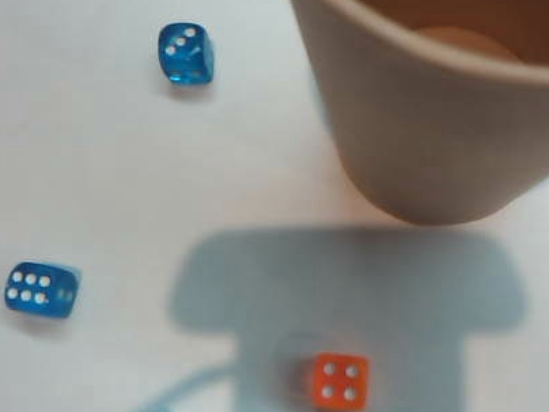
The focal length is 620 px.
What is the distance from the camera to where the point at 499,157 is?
0.297 feet

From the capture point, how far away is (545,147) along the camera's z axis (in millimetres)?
87

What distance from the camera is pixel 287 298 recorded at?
14.9 cm

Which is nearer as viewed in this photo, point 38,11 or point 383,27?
point 383,27

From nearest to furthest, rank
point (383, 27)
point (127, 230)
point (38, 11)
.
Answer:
1. point (383, 27)
2. point (127, 230)
3. point (38, 11)

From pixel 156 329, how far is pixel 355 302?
1.90 inches

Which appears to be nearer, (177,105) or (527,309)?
(527,309)

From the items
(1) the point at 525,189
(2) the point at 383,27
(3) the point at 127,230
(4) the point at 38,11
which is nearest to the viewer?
(2) the point at 383,27

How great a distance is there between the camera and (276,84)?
16.5cm

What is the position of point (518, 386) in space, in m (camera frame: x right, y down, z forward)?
(0.056, 0.041, 0.137)

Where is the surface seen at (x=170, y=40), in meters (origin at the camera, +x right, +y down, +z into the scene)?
(-0.026, -0.041, 0.159)

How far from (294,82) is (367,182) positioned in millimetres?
41

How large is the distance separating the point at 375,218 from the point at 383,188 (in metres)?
0.022

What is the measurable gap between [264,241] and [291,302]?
0.017 meters

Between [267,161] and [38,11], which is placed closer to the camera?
[267,161]

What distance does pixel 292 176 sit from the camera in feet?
0.517

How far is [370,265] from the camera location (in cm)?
14.9

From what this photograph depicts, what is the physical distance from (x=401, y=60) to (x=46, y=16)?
0.460 ft

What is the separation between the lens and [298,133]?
161mm

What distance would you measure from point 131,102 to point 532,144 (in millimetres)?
113

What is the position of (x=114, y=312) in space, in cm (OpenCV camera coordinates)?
(-3.9, 2.6, 15.2)

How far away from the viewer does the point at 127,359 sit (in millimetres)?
149

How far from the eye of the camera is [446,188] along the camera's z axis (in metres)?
0.114
